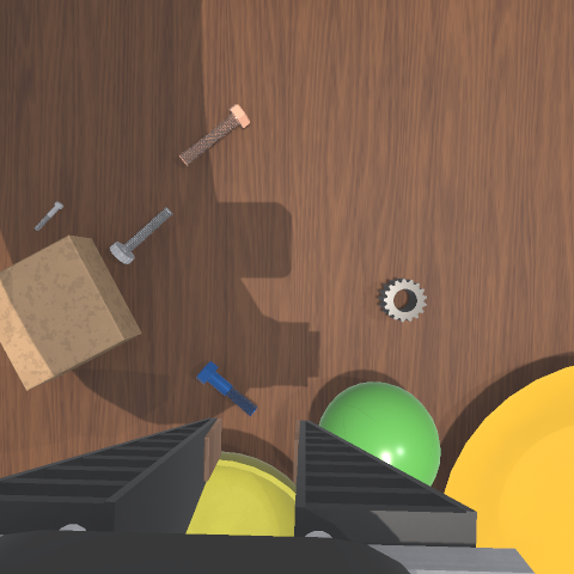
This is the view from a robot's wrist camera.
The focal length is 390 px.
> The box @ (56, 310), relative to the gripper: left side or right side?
left
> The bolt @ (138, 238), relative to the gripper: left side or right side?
left
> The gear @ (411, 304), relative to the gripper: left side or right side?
right
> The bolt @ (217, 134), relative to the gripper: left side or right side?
left
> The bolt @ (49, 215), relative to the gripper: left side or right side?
left
